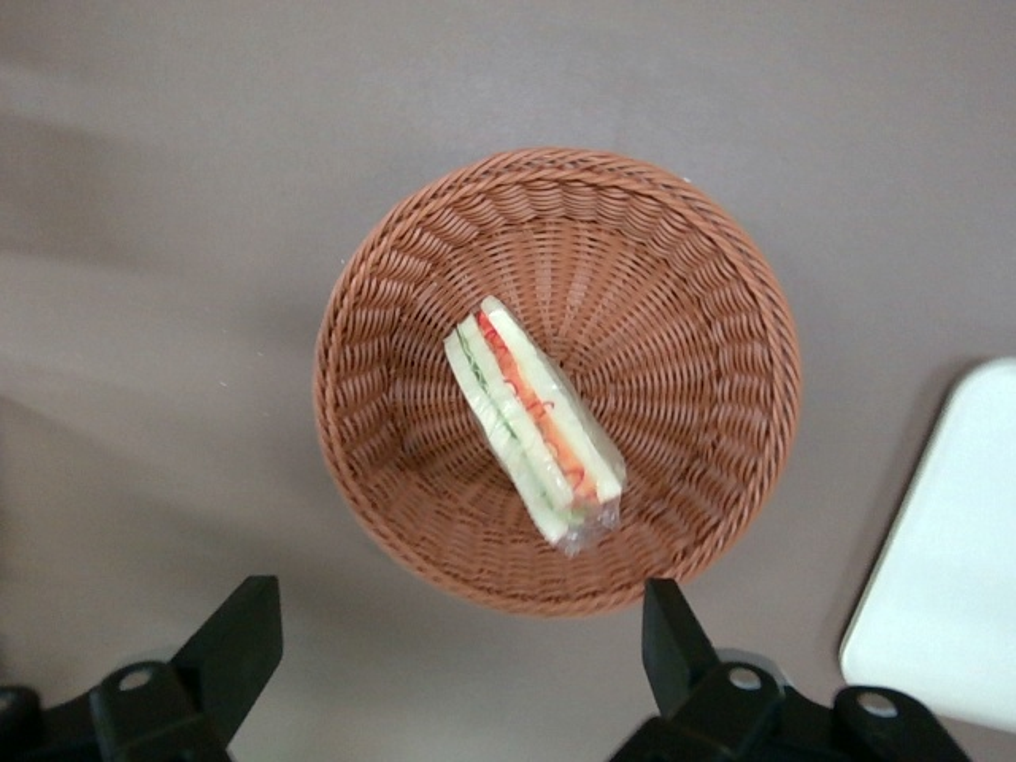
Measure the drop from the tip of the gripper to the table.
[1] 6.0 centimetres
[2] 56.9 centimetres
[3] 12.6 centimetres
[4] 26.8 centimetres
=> [4] 26.8 centimetres
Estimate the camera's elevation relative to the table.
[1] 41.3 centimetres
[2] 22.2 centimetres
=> [1] 41.3 centimetres
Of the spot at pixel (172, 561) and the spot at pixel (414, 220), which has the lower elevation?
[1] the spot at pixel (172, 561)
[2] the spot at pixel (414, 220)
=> [1] the spot at pixel (172, 561)
